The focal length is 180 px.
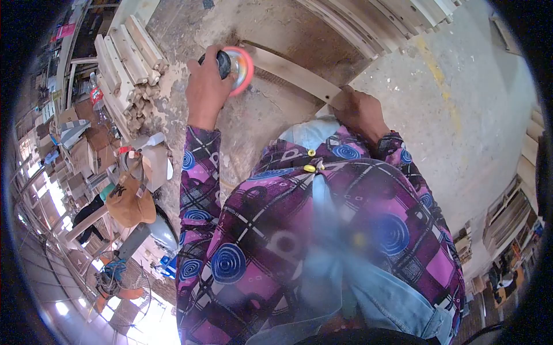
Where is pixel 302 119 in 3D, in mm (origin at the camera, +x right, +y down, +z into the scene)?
(50, -125, 378)

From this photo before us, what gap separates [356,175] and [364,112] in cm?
18.4

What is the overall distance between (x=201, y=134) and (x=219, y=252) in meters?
0.174

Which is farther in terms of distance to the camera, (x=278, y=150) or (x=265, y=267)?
(x=278, y=150)

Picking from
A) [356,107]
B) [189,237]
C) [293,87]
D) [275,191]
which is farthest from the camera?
[293,87]

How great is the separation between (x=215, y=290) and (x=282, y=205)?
0.355 feet

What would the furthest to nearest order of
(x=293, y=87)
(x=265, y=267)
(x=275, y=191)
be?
(x=293, y=87), (x=275, y=191), (x=265, y=267)

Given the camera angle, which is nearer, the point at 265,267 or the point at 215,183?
the point at 265,267

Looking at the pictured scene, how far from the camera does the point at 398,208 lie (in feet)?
0.456

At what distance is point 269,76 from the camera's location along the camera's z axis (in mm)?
347

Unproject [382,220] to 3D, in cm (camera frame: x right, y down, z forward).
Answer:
(9.1, 4.0, 13.5)

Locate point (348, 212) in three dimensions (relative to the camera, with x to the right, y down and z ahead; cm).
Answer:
(6.1, 3.2, 14.6)

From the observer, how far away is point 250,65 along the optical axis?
0.314 metres

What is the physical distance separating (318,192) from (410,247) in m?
0.106

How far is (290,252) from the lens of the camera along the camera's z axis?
138 mm

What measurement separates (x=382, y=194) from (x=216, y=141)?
0.256 m

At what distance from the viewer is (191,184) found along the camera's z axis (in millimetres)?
265

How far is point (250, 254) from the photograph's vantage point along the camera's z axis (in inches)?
5.81

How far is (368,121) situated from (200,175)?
306mm

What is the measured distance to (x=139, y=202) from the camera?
0.513 metres

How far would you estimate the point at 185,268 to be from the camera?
0.663 feet

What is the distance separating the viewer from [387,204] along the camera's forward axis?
0.142 meters

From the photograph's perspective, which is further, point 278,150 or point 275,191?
point 278,150
